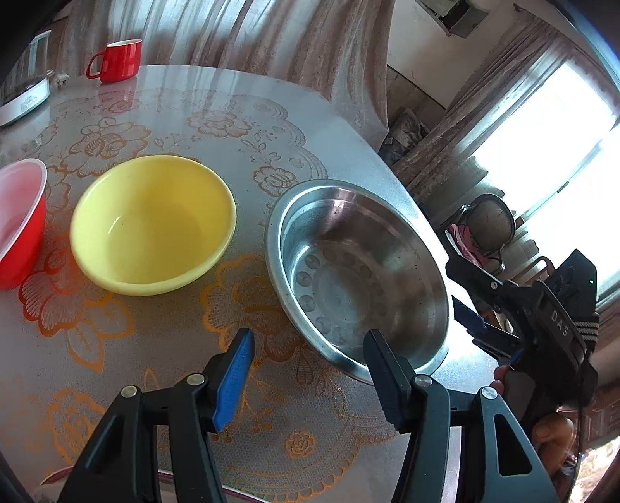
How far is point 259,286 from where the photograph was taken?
0.181m

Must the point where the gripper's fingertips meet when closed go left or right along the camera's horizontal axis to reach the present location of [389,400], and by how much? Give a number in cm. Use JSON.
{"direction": "right", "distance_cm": 3.1}

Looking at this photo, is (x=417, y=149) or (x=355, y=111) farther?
(x=417, y=149)

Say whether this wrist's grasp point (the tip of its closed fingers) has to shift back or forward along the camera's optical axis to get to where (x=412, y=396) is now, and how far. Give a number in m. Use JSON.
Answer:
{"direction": "back", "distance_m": 0.062}

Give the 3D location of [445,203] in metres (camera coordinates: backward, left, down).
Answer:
(-1.869, -1.266, -0.610)

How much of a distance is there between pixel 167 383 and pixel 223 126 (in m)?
0.311

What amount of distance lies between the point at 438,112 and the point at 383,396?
2.661 m

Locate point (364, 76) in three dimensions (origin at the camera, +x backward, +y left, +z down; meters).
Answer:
(-1.204, -0.391, -1.338)

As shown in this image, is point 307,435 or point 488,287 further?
point 307,435

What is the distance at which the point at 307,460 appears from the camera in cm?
12.6

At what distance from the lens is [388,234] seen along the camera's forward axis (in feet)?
0.724

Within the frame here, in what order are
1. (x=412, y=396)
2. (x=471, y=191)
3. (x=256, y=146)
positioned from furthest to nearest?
(x=471, y=191) > (x=256, y=146) > (x=412, y=396)

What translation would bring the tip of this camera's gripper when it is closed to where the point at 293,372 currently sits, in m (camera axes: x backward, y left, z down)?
(-0.028, 0.009, 0.038)

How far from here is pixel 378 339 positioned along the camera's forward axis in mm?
100

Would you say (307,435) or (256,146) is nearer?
(307,435)

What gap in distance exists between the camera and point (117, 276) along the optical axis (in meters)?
0.124

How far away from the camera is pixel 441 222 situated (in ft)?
6.249

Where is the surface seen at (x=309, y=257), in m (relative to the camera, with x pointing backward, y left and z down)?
(-0.207, -0.001, -0.011)

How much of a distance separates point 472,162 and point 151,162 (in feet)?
7.508

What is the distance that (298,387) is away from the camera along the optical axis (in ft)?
0.505

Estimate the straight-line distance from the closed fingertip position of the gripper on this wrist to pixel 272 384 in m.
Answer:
0.052

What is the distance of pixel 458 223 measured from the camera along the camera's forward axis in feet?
4.999

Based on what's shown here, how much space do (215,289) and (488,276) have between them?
0.187 m

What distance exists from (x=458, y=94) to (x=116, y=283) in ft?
8.394

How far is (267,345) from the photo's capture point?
0.160 metres

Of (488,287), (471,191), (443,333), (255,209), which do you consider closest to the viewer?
(488,287)

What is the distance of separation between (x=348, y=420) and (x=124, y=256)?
0.206 metres
